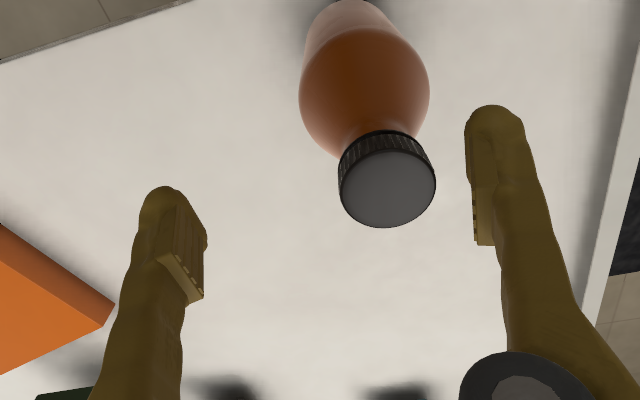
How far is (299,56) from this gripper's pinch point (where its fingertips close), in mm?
184

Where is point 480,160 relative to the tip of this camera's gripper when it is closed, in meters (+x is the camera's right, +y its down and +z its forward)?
(0.043, -0.003, -0.035)

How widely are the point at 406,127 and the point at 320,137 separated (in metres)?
0.044

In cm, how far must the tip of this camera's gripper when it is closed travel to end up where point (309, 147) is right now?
20.1

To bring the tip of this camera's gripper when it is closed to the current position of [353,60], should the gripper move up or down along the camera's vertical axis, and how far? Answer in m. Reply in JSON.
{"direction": "up", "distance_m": 0.053}

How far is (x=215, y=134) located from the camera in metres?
0.325

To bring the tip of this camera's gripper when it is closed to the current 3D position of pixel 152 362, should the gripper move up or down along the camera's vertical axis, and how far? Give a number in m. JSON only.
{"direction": "down", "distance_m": 0.044}

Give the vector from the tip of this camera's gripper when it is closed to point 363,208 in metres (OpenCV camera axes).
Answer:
(0.014, 0.010, -0.013)

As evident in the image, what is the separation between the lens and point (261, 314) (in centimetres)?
47.2

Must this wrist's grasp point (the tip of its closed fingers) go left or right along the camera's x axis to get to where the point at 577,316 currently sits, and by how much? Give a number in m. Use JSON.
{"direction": "right", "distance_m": 0.042}

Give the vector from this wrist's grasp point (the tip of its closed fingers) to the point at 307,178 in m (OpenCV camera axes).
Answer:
(-0.013, -0.013, 0.216)

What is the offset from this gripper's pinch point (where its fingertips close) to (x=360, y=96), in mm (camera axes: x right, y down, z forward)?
(15, -34, 9)

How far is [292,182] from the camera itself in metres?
0.354

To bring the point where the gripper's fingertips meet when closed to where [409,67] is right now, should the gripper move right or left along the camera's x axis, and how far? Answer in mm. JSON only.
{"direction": "right", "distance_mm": 39}

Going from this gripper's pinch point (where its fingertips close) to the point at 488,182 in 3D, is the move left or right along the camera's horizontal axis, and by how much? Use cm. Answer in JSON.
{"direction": "right", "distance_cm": 4.2}

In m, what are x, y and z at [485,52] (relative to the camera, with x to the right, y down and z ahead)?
(0.129, -0.115, 0.284)

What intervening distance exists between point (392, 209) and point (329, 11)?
0.173m

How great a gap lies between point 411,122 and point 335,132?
31 millimetres

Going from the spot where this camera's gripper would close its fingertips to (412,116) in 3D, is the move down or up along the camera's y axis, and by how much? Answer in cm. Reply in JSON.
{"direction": "up", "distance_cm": 2.7}

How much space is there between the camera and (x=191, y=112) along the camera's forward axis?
313mm
